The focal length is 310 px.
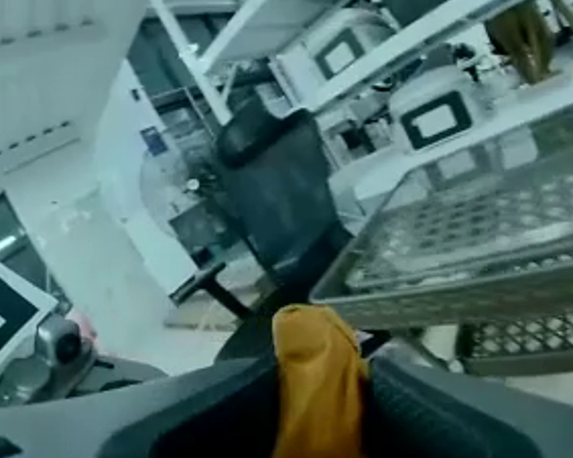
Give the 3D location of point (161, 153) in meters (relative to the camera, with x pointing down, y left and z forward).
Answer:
(-1.131, 1.927, 4.550)

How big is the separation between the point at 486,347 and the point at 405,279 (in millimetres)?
358

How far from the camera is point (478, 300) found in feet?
1.017

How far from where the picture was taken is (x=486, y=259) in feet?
1.104

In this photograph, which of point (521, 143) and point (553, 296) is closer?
point (553, 296)

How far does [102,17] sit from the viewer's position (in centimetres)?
226.1

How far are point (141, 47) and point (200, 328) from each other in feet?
17.060

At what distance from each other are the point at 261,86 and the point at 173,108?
227.4 centimetres

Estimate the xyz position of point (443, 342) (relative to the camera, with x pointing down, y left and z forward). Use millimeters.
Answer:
(438, -583, 1033)

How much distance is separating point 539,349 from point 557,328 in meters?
0.064

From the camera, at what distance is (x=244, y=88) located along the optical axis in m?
6.282

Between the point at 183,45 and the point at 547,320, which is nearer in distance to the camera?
the point at 547,320

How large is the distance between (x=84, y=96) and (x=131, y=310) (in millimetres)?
2608

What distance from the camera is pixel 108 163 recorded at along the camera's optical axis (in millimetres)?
4029

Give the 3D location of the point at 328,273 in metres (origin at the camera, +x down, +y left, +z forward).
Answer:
(0.085, -0.077, 0.572)

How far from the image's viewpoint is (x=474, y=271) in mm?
330

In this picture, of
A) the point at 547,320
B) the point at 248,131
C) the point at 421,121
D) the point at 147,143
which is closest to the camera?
the point at 547,320

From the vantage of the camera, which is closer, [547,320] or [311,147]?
[547,320]

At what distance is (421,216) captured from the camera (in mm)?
569

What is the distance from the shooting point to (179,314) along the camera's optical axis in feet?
11.099

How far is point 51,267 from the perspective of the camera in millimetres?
3019

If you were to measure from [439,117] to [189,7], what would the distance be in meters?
6.879

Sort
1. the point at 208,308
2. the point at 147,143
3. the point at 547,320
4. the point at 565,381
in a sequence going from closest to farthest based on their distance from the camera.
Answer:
the point at 547,320 < the point at 565,381 < the point at 208,308 < the point at 147,143
